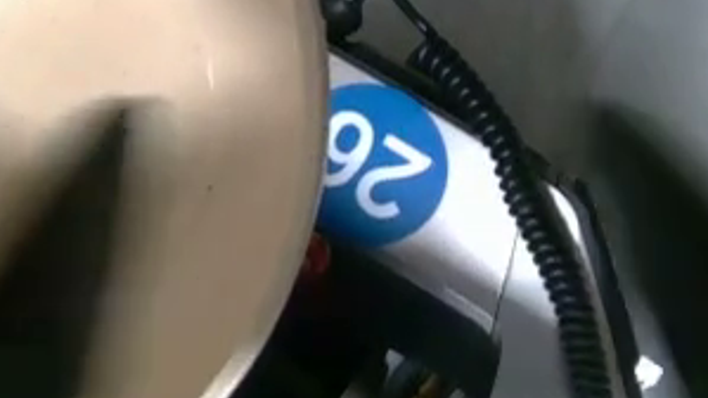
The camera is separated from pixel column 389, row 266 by 49.8 centimeters.
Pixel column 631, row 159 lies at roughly 67.5 centimeters from the camera.
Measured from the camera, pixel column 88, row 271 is 15.3 centimeters away.
